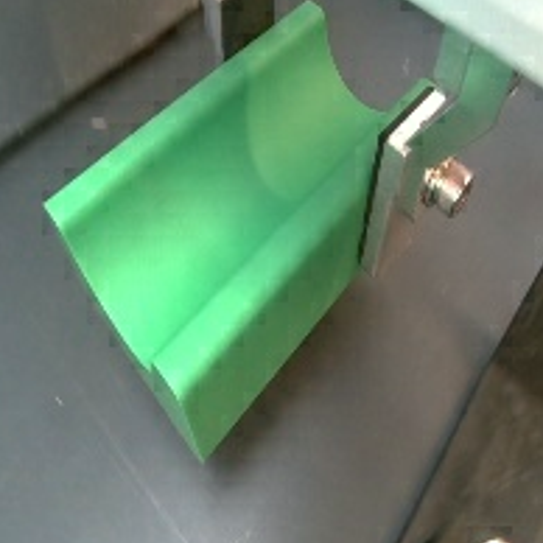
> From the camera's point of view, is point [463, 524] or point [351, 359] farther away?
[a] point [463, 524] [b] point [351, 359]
b
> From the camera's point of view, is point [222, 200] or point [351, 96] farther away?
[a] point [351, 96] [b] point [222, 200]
a
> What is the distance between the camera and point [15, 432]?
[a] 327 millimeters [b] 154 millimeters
b
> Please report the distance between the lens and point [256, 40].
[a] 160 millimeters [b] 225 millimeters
a
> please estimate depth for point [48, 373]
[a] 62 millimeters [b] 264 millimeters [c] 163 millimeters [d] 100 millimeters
c
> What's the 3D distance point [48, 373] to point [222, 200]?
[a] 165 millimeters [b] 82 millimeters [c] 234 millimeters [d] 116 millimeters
b
